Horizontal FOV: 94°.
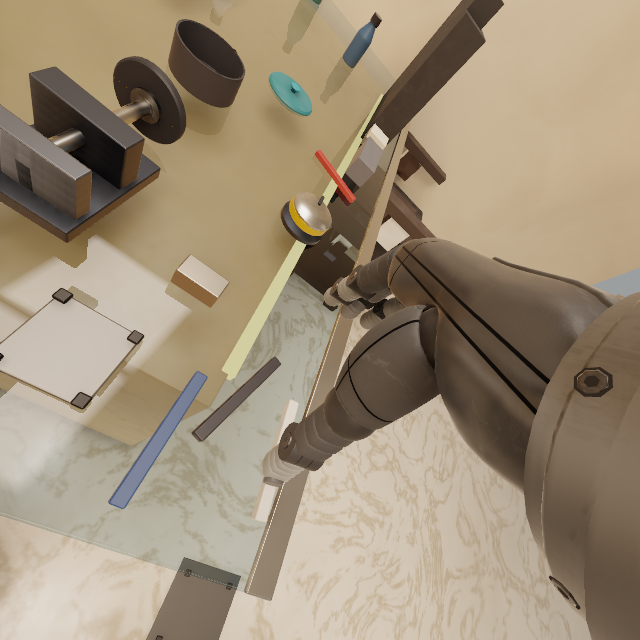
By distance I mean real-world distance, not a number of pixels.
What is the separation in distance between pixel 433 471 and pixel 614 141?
1.762m

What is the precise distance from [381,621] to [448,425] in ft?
3.499

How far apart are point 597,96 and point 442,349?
1790mm

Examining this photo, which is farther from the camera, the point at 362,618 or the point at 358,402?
the point at 362,618

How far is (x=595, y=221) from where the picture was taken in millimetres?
1515

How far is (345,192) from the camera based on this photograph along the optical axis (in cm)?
65.4

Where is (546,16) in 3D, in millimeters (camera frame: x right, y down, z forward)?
(814, -1090, 1074)

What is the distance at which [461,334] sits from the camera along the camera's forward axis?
6.3cm

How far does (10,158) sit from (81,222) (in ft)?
0.214

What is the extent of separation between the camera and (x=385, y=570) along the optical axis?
1.261 m

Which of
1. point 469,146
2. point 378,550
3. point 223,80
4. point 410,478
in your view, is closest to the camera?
point 223,80

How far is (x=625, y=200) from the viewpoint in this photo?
1.414 meters

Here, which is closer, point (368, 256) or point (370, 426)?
point (370, 426)

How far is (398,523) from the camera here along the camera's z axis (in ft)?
4.563

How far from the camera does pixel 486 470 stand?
197.2cm

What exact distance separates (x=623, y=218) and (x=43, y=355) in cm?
217.8

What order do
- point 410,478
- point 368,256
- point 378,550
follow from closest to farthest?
point 368,256, point 378,550, point 410,478

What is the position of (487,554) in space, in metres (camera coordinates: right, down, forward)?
(0.938, 1.313, 1.674)

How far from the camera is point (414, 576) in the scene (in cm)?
133.5

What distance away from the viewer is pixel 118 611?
2.514ft

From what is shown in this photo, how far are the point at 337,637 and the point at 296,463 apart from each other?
56.09 inches

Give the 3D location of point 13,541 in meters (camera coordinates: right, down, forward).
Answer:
(-0.726, 0.525, 0.708)

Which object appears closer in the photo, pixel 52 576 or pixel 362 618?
pixel 52 576
